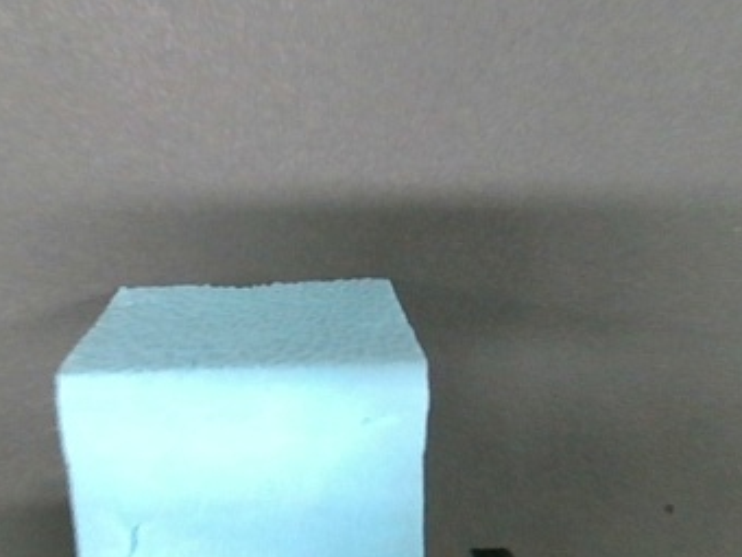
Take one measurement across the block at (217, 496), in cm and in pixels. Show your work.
Actual span ≈ 5.1 cm
Opposite edges: (73, 500), (422, 491)
Span in the image = √((422 - 73)² + (500 - 491)²) = 349 px
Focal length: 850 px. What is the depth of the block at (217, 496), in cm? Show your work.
Depth = focal length · actual span / span in the image = 850 · 5.1 / 349 = 12.4 cm
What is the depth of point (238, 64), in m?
0.173
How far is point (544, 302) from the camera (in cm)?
18.4
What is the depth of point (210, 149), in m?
0.177
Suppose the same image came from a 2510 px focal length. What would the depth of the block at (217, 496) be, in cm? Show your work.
Depth = focal length · actual span / span in the image = 2510 · 5.1 / 349 = 36.7 cm
